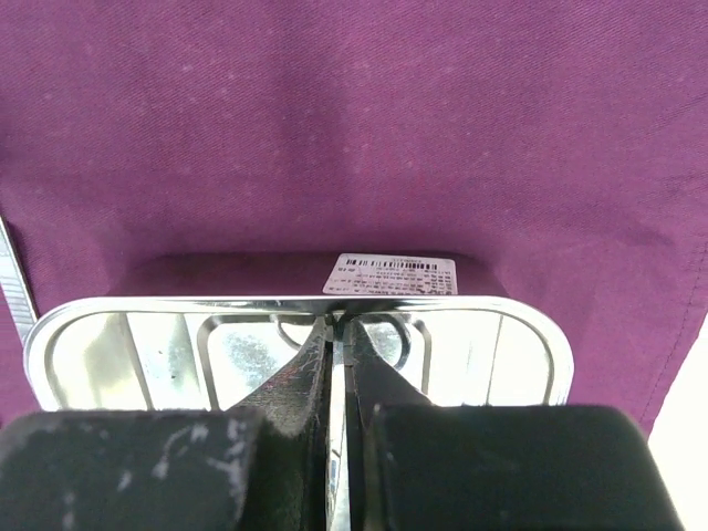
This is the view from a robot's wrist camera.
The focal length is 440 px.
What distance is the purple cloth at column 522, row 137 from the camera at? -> I'd estimate 13.7cm.
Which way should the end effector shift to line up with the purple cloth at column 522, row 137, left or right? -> The answer is right.
